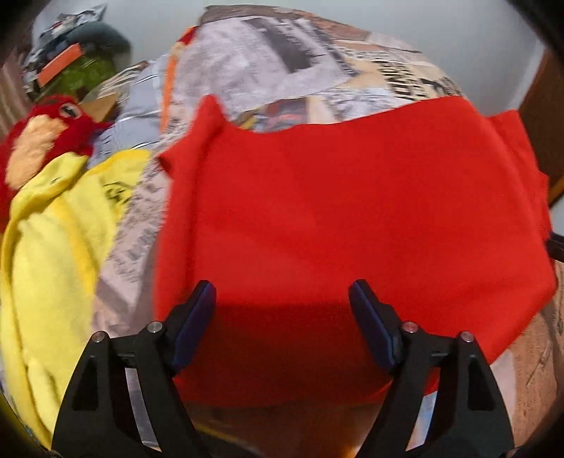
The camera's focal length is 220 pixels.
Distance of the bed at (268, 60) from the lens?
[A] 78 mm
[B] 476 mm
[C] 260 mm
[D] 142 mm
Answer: C
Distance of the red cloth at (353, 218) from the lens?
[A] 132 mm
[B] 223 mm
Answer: A
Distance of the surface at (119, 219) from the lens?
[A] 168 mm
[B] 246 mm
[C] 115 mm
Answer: A
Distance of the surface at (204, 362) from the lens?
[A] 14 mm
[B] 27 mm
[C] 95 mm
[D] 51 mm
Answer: C
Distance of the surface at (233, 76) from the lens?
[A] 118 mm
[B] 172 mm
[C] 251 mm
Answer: C
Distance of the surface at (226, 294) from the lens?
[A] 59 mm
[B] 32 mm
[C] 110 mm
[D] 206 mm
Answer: C
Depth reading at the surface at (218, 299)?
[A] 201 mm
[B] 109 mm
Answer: B
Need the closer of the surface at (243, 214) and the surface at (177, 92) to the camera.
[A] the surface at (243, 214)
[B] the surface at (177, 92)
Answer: A
